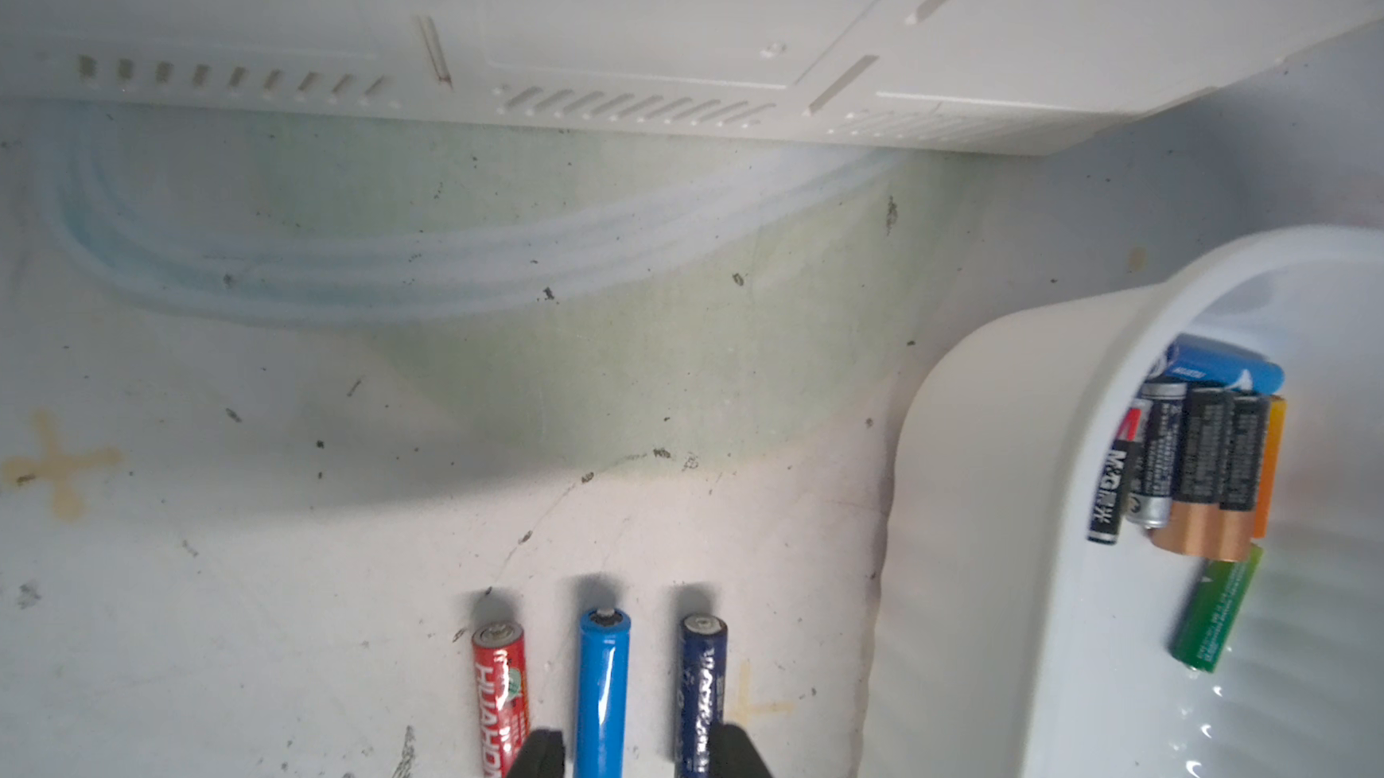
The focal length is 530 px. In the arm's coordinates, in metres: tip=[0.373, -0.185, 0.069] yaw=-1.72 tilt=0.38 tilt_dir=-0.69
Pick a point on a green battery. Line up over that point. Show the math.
Green battery: pixel (1226, 574)
Where the gripper would land: (597, 589)
Offset right in the image ≈ 0.204 m
Offset up in the image ≈ -0.008 m, after correcting for the viewing angle (in raw pixels, the point is above the landing spot)
Image right, in the arm's axes = (cos(yaw), sin(yaw)) = (cos(-1.72), sin(-1.72)) = (-0.149, -0.989)
Image up, in the arm's axes = (-sin(yaw), cos(yaw)) = (0.989, -0.149)
Move = offset right × image right + offset up × image up = 0.204 × (-0.149, -0.989) + (-0.008) × (0.989, -0.149) = (-0.038, -0.201) m
Goal = tip + move = (0.373, -0.185) + (-0.038, -0.201) = (0.335, -0.386) m
Length of the move = √((-0.038)² + (-0.201)²) = 0.205 m
Lined up to begin with (within 0.02 m)? 0.205 ≥ 0.02, so no
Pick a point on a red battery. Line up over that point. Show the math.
Red battery: pixel (500, 638)
Where the gripper would land: (597, 589)
Offset right in the image ≈ -0.026 m
Offset up in the image ≈ -0.007 m
Image right, in the arm's axes = (cos(yaw), sin(yaw)) = (cos(-1.72), sin(-1.72)) = (-0.149, -0.989)
Image up, in the arm's axes = (-sin(yaw), cos(yaw)) = (0.989, -0.149)
Move = offset right × image right + offset up × image up = -0.026 × (-0.149, -0.989) + (-0.007) × (0.989, -0.149) = (-0.003, 0.027) m
Goal = tip + move = (0.373, -0.185) + (-0.003, 0.027) = (0.370, -0.158) m
Length of the move = √((-0.003)² + 0.027²) = 0.027 m
Lined up to begin with (within 0.02 m)? 0.027 ≥ 0.02, so no
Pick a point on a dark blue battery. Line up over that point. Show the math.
Dark blue battery: pixel (701, 678)
Where the gripper would land: (597, 589)
Offset right in the image ≈ 0.027 m
Offset up in the image ≈ -0.022 m
Image right, in the arm's axes = (cos(yaw), sin(yaw)) = (cos(-1.72), sin(-1.72)) = (-0.149, -0.989)
Image up, in the arm's axes = (-sin(yaw), cos(yaw)) = (0.989, -0.149)
Move = offset right × image right + offset up × image up = 0.027 × (-0.149, -0.989) + (-0.022) × (0.989, -0.149) = (-0.026, -0.023) m
Goal = tip + move = (0.373, -0.185) + (-0.026, -0.023) = (0.347, -0.208) m
Length of the move = √((-0.026)² + (-0.023)²) = 0.035 m
Lined up to begin with (within 0.02 m)? 0.035 ≥ 0.02, so no
